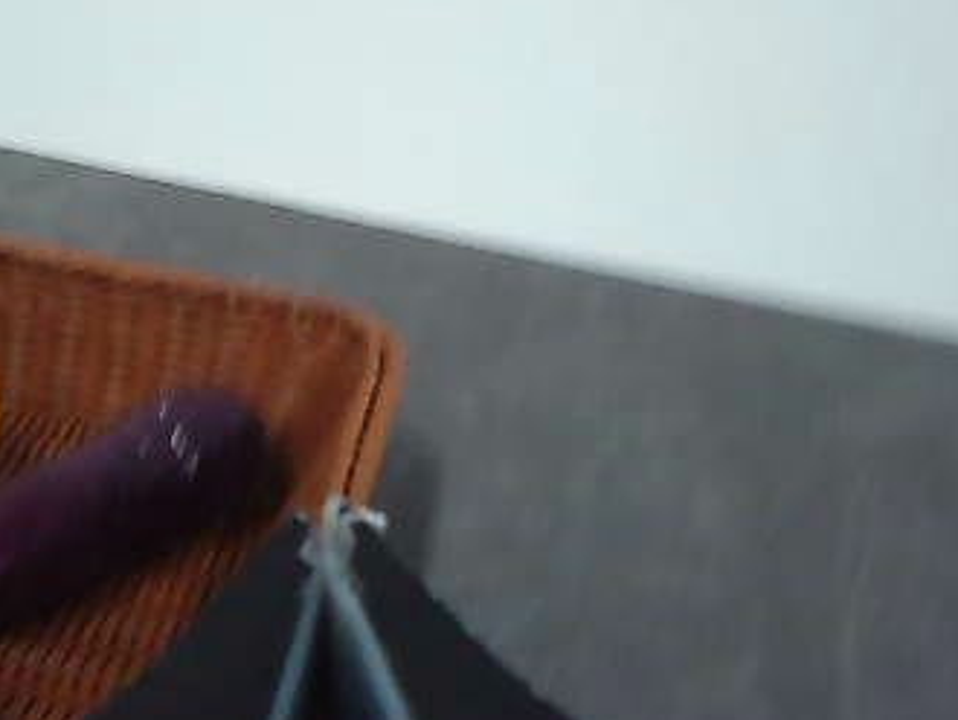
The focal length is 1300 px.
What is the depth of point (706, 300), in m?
0.759
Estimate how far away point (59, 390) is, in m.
0.477
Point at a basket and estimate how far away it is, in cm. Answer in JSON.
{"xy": [79, 338], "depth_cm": 47.5}
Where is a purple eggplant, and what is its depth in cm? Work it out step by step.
Position in the image: (184, 468)
Edges: (58, 456), (109, 573)
Apparent size = √((109 - 58)² + (573 - 456)²) = 128 px
Physical size ≈ 3.7 cm
Depth = focal length × physical size / apparent size = 1300 × 3.7 / 128 = 37.6 cm
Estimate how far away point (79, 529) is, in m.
0.360
